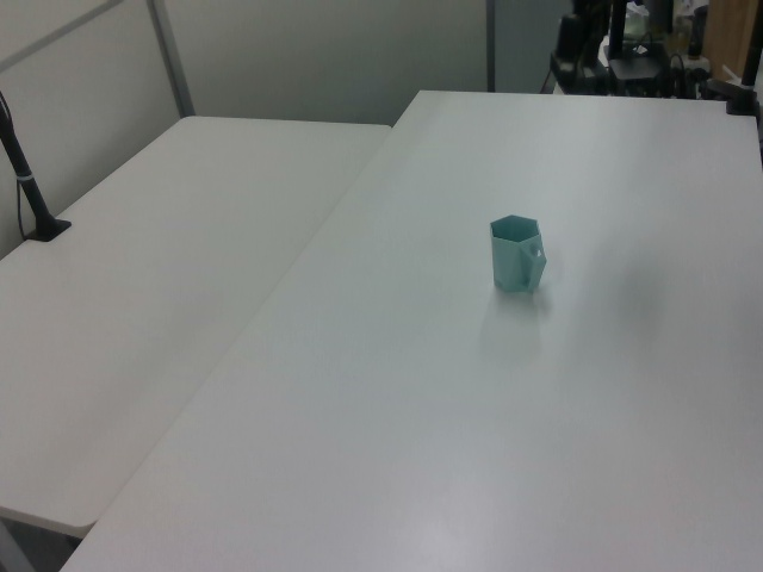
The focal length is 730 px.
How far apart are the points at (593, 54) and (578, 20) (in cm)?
13.6
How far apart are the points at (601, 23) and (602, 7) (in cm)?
2.3
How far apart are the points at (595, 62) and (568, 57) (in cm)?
12.4
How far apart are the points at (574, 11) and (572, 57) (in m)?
0.065
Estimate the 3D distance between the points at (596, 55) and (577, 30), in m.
0.131
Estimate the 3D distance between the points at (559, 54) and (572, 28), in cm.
3.9
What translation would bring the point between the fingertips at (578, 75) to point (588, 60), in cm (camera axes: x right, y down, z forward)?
2.1, -3.1, 2.4
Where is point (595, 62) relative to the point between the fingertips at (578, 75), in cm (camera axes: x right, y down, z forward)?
3.1, -2.6, 2.0
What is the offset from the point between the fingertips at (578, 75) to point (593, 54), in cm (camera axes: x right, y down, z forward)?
2.6, -3.7, 1.6
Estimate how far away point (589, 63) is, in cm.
111.5
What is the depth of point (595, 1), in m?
0.990
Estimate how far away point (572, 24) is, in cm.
98.6
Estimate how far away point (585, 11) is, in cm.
99.9
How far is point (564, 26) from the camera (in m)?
0.993
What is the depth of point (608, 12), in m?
1.075
